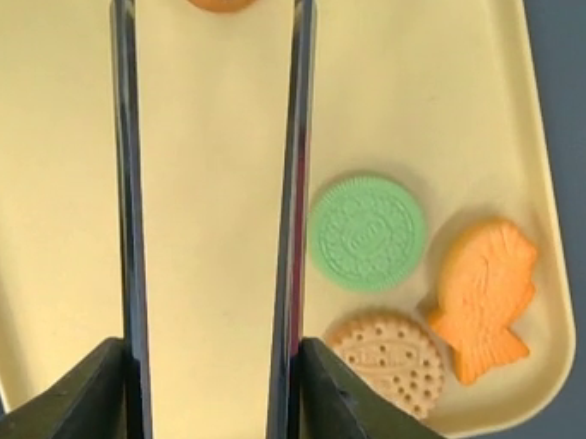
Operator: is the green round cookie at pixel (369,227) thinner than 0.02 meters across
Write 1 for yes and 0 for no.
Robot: 0
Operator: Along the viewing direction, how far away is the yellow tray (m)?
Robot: 0.247
